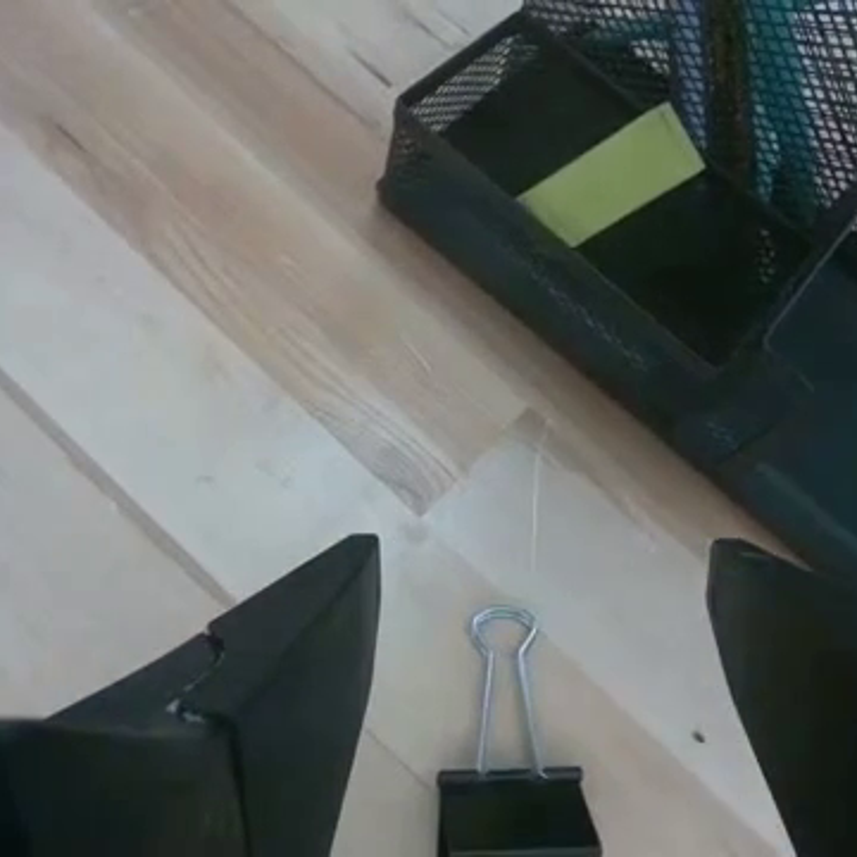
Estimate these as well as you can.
**Question:** How far do I shift left or right to line up with the black binder clip at (505, 774)? Use cm. Use a full sentence.
**Answer:** For the fingers to line up with the black binder clip at (505, 774), the hand should shift 0.4 centimetres left.

**Question:** Exercise: find the lateral displacement from the fingertips to the yellow note at (610, 174). Use cm. Use a full sentence.
**Answer:** Compared with the fingertips, the yellow note at (610, 174) sits off to the side by 2.6 centimetres right.

**Question:** How far in the gripper's pointing direction does the black binder clip at (505, 774) lie beyond the fingertips? Use cm. Use a full sentence.
**Answer:** The remaining forward travel before the fingers are even with the black binder clip at (505, 774) is 3.9 centimetres.

**Question:** Self-check: in my camera frame, up or down to aim at the black binder clip at (505, 774)? Use a full sentence.
**Answer:** For the fingers to point right at the black binder clip at (505, 774), the wrist-cam view says move down.

